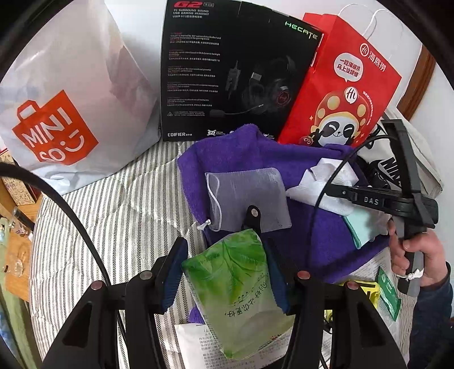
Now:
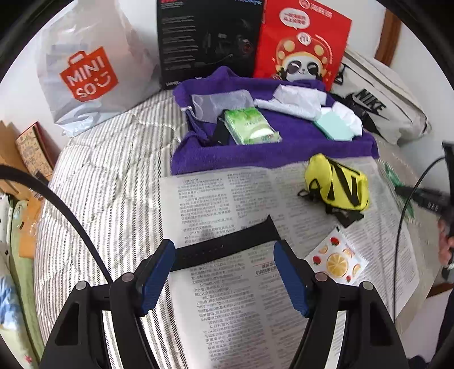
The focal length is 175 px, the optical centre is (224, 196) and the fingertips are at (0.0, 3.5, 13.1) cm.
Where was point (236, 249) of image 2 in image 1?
out of view
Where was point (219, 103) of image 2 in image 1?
[241, 188]
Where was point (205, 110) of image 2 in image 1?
[222, 204]
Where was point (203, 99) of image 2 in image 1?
[220, 181]
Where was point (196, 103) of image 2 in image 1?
[212, 192]
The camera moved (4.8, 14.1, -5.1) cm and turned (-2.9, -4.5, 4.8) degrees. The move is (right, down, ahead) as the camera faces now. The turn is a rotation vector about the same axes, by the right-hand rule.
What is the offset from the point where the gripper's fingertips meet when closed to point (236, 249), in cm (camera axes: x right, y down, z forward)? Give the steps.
Same point in image 1: out of view, so can't triangulate
Depth: about 16.0 cm
Right of the camera = (x - centre x) * depth / focal length = (236 - 224) * 16.0 / 175 = 1.1 cm
Down from the camera = (y - centre y) * depth / focal length = (249 - 196) * 16.0 / 175 = 4.8 cm
From the fingertips = (right, down, depth) - fingertips = (1.1, 4.8, 16.0) - (0.0, 3.5, 13.1) = (1.1, 1.3, 2.9) cm
Would closing now pinch that exact spot? no
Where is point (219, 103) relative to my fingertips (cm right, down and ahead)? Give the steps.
Same point in image 1: (241, 188)
Lens distortion: too large to triangulate
Depth: about 26.8 cm
Right of the camera: about -0.8 cm
Down from the camera: about -16.0 cm
From the fingertips = (right, down, depth) - fingertips = (-0.8, -16.0, 26.8) - (0.0, 3.5, 13.1) = (-0.8, -19.5, 13.7) cm
Would closing now pinch that exact spot? no
